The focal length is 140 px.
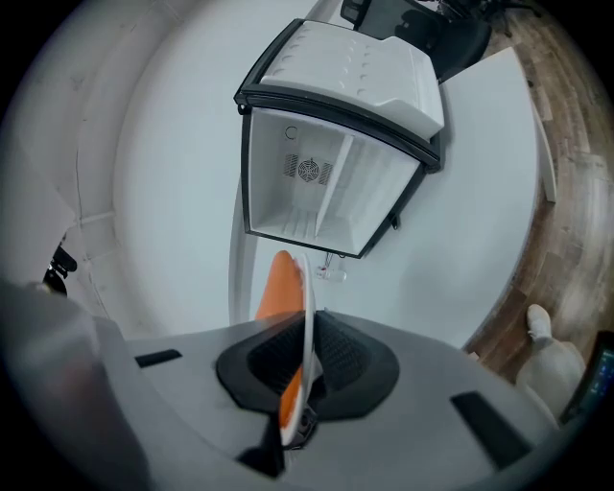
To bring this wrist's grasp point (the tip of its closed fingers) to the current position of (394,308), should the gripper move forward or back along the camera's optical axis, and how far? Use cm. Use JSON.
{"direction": "forward", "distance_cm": 24.4}

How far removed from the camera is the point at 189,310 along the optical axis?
121.0 centimetres

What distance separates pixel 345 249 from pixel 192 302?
1560 millimetres

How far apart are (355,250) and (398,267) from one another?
192mm

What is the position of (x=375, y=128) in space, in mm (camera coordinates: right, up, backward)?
(133, 231, -228)

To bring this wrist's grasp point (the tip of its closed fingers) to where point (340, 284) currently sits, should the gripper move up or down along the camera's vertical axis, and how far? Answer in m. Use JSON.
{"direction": "down", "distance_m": 0.174}

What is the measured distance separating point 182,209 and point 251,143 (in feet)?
3.25

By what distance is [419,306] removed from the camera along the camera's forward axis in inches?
10.68

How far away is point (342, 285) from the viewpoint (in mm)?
763

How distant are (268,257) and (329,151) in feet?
2.94

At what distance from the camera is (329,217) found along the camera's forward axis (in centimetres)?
65.6

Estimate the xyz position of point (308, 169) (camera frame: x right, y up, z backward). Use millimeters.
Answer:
(-1, 288, -522)

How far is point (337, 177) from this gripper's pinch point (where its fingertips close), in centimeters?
38.1

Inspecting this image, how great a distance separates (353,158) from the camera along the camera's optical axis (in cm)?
48.2

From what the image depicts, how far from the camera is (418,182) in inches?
13.16

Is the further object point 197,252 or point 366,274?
point 197,252

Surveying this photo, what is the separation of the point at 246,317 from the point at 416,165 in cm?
176.6

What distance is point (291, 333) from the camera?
8.4cm

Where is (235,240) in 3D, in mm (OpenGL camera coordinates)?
(-540, 28, -1005)

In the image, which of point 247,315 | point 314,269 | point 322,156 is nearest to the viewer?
point 322,156

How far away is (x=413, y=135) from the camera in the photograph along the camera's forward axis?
0.716 feet

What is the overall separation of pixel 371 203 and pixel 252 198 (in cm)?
41.0

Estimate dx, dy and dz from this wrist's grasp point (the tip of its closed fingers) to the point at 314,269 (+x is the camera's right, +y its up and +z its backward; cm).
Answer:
(3.5, -7.8, -61.3)

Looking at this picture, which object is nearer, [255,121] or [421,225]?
[255,121]

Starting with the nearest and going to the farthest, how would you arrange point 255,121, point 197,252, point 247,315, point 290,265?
point 290,265 → point 255,121 → point 197,252 → point 247,315

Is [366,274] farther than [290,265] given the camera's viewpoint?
Yes

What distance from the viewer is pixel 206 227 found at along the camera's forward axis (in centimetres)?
92.5
